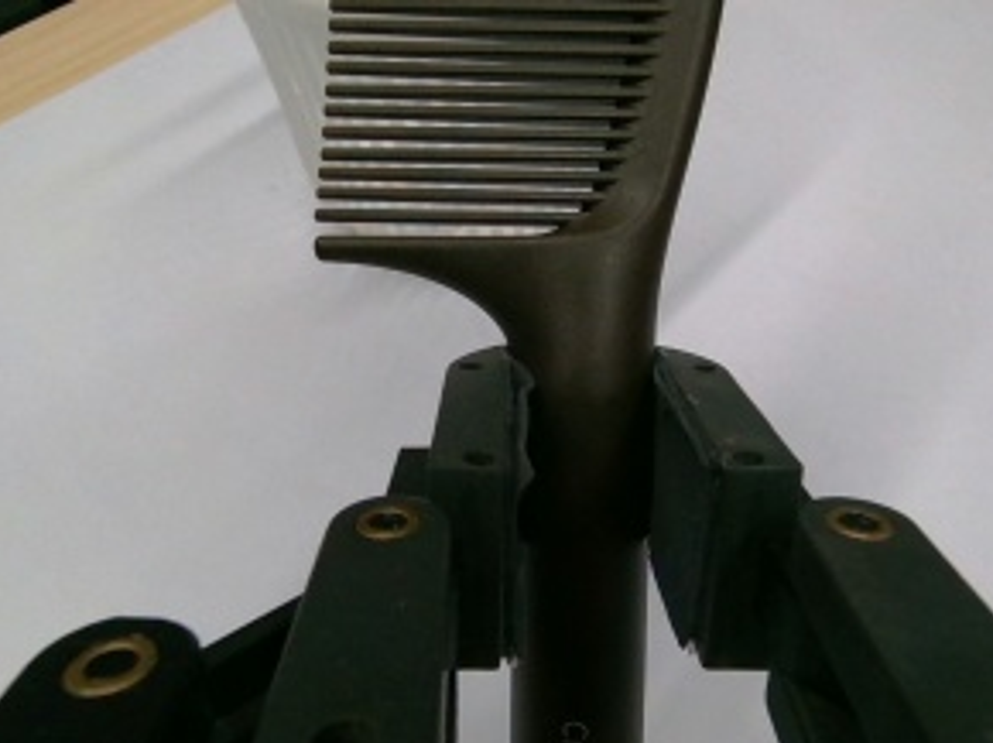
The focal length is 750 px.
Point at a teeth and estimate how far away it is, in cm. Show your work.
Location: (487, 94)
Edge pixels: (327, 116), (635, 116)
Span in the image = 635 - 327 = 308 px
True span ≈ 3.9 cm
Depth = focal length · true span / span in the image = 750 · 3.9 / 308 = 9.5 cm
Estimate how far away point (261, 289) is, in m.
0.237
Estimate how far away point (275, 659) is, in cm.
7.0
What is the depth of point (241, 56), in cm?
30.3
